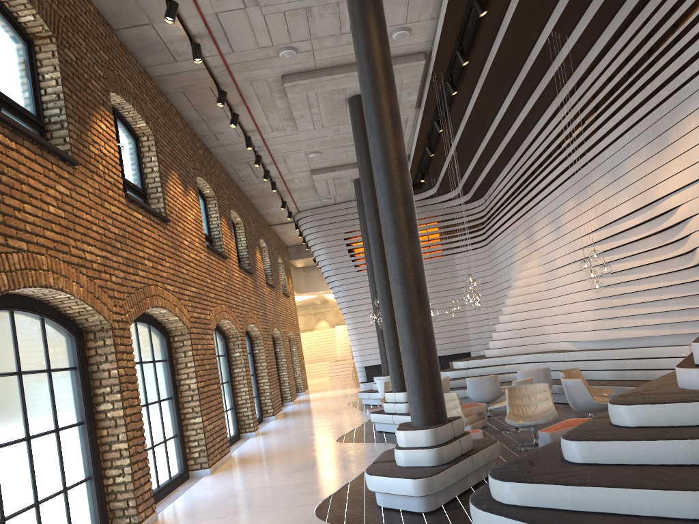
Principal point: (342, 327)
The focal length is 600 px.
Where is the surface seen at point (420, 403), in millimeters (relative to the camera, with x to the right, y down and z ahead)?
(794, 775, 6099)

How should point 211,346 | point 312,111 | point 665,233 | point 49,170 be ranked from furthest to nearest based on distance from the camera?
point 312,111 > point 211,346 > point 665,233 > point 49,170

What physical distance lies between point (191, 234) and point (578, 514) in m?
8.11

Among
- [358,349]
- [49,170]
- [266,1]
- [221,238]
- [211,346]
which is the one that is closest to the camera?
[49,170]

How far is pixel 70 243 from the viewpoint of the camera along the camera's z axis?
572 centimetres

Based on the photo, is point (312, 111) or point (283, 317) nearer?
point (312, 111)

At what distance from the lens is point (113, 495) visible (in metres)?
6.33

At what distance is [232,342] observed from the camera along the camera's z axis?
513 inches

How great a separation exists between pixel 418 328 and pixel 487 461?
1.62m

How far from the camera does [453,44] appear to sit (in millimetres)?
9175

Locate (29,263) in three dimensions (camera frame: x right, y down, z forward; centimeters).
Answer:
(-258, -53, 495)

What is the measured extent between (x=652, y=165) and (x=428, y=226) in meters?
11.2

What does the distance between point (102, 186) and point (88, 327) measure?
159 centimetres

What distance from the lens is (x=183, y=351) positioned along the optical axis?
9.23 metres

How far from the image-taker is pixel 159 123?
9.28 meters

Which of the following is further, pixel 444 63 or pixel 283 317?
pixel 283 317

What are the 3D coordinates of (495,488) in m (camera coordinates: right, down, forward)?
(1.09, 1.15, 4.28)

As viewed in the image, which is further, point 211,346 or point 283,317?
point 283,317

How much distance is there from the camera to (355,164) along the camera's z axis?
15097 millimetres

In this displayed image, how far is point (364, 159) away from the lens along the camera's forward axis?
34.9 feet

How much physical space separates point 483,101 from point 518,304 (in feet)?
15.3

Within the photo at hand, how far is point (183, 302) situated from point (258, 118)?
14.1 ft

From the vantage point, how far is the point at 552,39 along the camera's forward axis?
8718 mm
